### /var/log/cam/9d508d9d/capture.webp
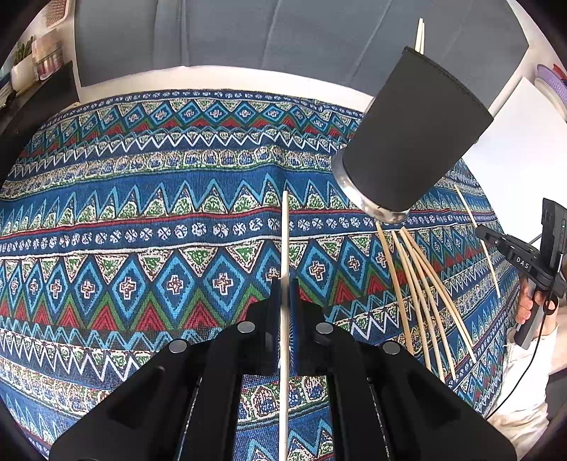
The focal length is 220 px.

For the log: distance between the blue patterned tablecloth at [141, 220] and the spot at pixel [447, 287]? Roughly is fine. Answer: 327 mm
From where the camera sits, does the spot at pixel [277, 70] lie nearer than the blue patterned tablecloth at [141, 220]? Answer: Nope.
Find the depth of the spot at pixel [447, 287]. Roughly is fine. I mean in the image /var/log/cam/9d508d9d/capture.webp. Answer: Around 205 mm.
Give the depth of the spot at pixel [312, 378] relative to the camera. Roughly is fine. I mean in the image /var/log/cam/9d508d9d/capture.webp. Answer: Depth: 127 mm.
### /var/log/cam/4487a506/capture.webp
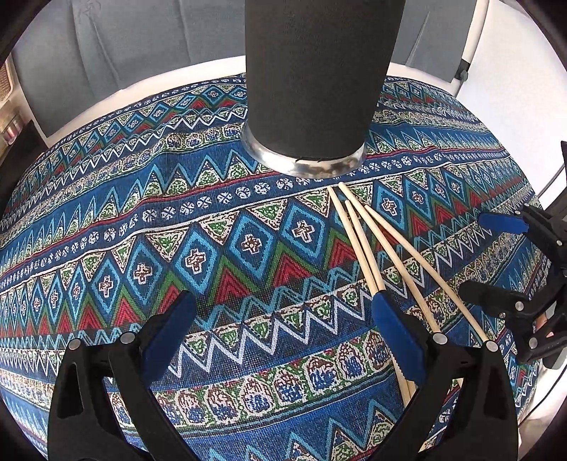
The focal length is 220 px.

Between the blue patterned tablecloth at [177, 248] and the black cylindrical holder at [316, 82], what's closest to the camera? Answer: I'd say the black cylindrical holder.
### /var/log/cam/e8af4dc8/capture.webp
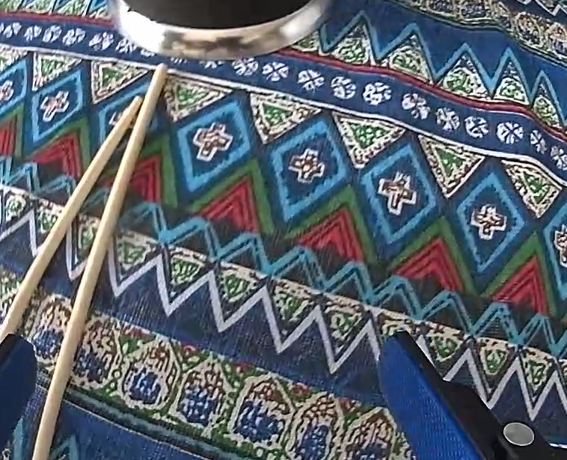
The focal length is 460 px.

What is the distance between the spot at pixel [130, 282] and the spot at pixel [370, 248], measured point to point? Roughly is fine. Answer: I get 82 mm.
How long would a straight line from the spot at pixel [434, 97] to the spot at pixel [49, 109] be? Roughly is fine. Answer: Around 167 mm, point to point.
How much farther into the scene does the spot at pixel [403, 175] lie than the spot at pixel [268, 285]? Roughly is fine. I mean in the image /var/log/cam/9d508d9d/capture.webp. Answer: Something like 24 mm.
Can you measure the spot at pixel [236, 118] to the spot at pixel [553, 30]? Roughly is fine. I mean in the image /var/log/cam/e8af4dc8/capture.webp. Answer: Around 187 mm.
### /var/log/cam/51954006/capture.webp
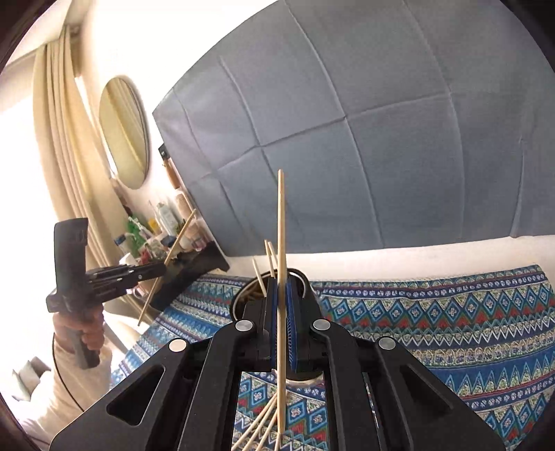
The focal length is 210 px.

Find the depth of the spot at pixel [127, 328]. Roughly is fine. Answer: It's roughly 831 mm from the lens.
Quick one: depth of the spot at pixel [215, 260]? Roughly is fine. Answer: 803 mm or so.
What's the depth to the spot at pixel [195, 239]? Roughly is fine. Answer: Estimated at 769 mm.
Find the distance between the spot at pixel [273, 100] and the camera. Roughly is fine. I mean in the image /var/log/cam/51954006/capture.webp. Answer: 390 mm, roughly.
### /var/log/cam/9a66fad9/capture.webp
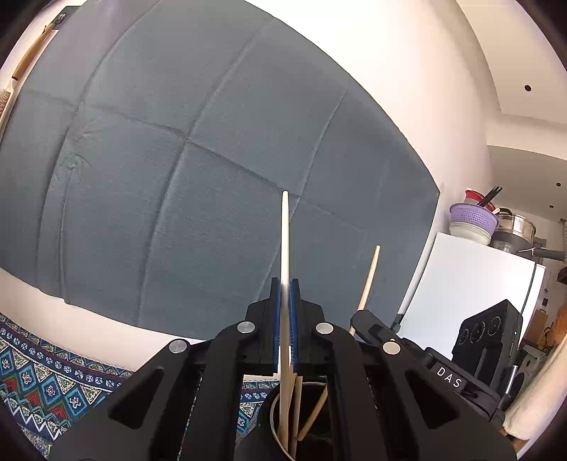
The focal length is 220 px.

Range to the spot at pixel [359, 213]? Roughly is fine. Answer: Around 460 mm.
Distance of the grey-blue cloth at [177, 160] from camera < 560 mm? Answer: Yep.
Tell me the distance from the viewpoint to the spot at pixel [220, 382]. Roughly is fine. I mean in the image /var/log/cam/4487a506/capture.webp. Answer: Looks like 93 mm.
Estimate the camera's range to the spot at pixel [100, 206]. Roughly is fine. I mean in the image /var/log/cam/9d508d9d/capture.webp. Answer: Depth: 140 mm.
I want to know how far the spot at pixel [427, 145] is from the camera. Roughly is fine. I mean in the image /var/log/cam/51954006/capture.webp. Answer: It's about 289 mm away.
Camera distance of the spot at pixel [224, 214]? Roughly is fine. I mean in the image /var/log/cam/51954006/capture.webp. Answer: Somewhere near 676 mm.
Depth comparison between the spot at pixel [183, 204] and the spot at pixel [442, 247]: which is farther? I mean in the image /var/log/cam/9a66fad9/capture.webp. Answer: The spot at pixel [442, 247] is the more distant one.
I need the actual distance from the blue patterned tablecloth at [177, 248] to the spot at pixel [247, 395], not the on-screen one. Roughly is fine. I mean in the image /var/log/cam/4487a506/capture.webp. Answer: Best guess: 100 mm.
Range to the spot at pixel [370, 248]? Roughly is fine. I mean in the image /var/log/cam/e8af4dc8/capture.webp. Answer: It's 156 mm away.
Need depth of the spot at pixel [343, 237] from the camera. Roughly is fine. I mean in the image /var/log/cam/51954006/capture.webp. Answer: It's roughly 501 mm from the lens.
